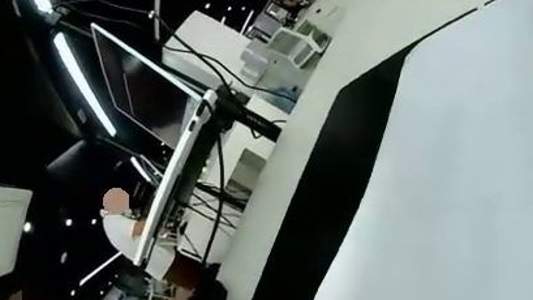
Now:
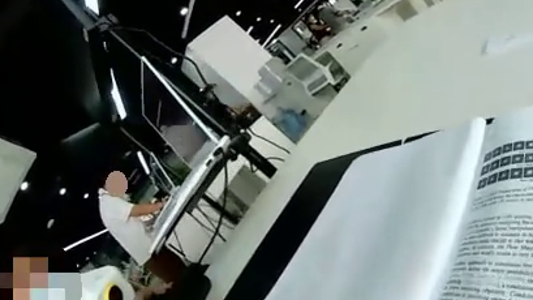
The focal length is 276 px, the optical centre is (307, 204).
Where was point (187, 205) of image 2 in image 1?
[175, 192]
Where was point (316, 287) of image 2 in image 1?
[451, 264]
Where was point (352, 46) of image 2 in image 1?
[331, 10]
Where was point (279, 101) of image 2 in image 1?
[268, 81]
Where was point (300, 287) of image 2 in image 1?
[402, 273]
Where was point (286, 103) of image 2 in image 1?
[275, 83]
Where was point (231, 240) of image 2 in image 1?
[242, 225]
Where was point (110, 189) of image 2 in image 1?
[109, 208]
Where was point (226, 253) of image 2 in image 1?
[238, 243]
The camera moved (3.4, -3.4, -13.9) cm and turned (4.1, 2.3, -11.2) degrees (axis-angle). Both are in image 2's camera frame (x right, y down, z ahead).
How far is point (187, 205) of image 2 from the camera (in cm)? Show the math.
Same point in image 1: (175, 192)
Lens distortion: too large to triangulate
Estimated depth ≈ 46.6 cm
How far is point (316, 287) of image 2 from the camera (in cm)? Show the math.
Same point in image 1: (451, 264)
Lens distortion: too large to triangulate
Estimated depth ≈ 22.3 cm
